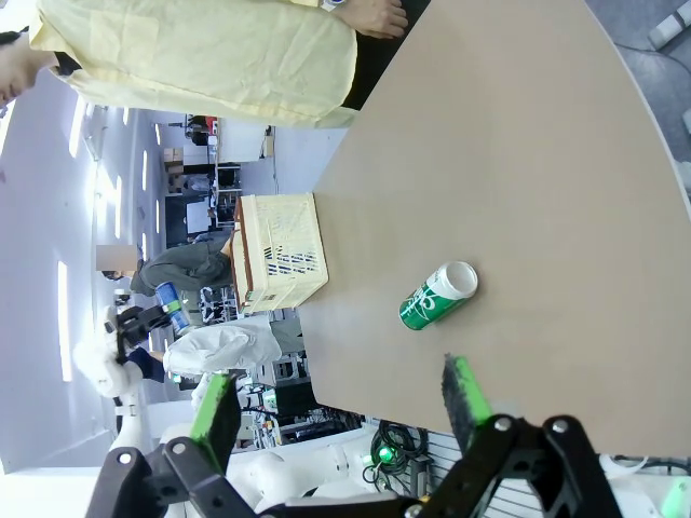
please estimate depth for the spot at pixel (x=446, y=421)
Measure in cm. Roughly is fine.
55 centimetres
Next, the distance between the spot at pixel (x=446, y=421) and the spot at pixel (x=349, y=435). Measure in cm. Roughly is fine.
175 centimetres
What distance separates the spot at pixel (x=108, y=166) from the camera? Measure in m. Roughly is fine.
4.36 metres
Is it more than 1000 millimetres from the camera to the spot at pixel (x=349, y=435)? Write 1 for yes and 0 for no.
1
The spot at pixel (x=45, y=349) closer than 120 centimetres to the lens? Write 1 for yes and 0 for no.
0
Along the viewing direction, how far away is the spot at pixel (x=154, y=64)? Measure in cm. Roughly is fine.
61 centimetres
